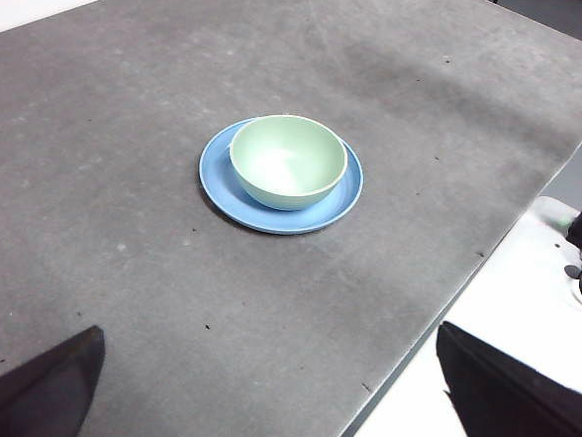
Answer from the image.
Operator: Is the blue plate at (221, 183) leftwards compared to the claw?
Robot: Yes
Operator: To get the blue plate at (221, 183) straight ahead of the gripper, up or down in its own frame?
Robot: Down
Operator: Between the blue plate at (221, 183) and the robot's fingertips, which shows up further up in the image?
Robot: The blue plate at (221, 183)
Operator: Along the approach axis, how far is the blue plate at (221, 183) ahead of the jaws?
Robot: Approx. 425 millimetres
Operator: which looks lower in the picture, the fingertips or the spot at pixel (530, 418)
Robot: The spot at pixel (530, 418)
